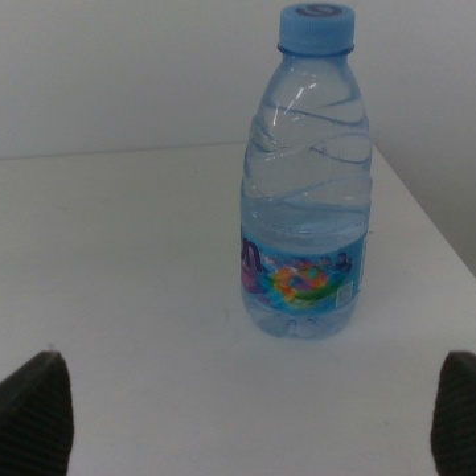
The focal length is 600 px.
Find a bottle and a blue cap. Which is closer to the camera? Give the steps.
Bottle: at (307, 156), depth: about 26.1 cm
Blue cap: at (316, 24), depth: about 23.2 cm
Depths: 23.2 < 26.1
Closer: blue cap
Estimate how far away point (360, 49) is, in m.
0.512
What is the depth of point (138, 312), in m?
0.352
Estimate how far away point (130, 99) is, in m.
0.518
